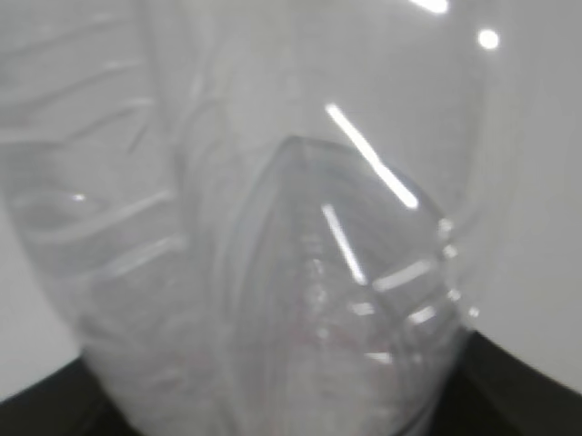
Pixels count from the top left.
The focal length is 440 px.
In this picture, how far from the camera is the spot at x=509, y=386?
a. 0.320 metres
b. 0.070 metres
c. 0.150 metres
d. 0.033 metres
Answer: b
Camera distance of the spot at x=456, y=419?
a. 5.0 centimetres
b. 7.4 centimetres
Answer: b
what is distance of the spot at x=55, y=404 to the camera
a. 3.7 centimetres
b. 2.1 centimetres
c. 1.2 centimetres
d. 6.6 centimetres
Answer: d
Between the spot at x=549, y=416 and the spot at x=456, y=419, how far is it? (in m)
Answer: 0.017 metres
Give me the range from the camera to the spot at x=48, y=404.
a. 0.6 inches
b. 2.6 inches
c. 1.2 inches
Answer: b
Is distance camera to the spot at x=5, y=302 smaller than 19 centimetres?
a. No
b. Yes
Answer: a
